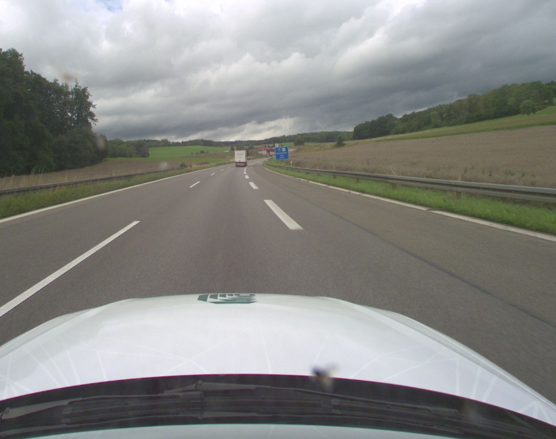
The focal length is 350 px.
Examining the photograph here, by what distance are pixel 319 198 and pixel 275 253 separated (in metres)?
8.31

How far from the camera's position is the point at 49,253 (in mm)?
5600

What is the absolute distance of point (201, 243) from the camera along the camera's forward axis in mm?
6552

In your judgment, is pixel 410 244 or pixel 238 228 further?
pixel 238 228

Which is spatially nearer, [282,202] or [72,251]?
[72,251]

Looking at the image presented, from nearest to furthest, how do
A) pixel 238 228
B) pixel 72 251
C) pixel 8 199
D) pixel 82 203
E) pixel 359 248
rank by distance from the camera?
pixel 72 251 < pixel 359 248 < pixel 238 228 < pixel 8 199 < pixel 82 203

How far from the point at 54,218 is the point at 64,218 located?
0.94 feet

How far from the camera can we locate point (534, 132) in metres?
79.1

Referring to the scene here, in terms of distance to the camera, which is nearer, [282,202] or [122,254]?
[122,254]

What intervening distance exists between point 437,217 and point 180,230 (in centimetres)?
640

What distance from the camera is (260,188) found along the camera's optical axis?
19397 millimetres

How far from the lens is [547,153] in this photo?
37292 millimetres

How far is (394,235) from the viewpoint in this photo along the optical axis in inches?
299

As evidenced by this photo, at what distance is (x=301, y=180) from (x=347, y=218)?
17172 mm

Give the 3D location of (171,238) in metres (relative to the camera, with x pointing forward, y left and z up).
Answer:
(6.92, 2.15, -0.38)

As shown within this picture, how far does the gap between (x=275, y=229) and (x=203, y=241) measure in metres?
1.94

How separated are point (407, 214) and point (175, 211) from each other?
21.4 feet

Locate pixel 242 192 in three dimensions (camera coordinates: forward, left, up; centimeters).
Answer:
(1707, 182, 129)

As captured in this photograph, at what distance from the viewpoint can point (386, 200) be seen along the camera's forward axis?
43.9ft

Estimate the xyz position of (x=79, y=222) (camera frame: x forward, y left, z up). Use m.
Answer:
(8.56, 5.15, -0.11)

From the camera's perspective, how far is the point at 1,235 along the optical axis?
22.7 ft

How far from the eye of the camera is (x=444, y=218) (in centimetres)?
963

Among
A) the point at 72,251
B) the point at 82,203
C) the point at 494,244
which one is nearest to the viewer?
the point at 72,251
